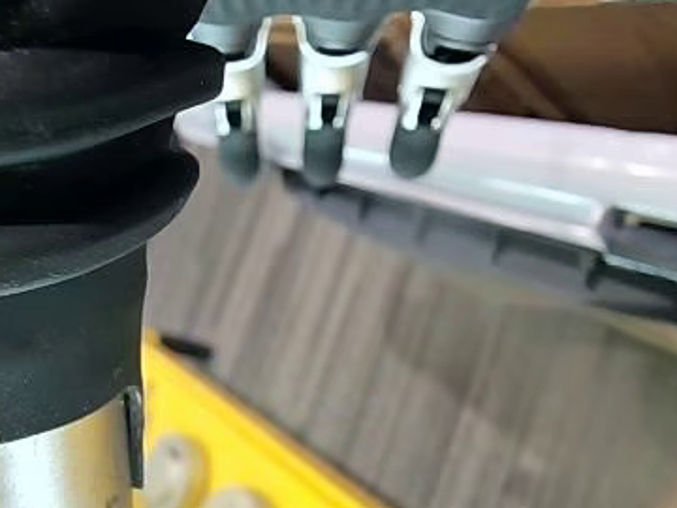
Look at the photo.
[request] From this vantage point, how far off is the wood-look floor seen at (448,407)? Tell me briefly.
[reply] Approximately 25.2 inches.
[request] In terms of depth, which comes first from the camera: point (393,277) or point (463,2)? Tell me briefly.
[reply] Point (463,2) sits closer.
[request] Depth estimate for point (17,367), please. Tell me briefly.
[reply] Somewhere near 2.6 inches.
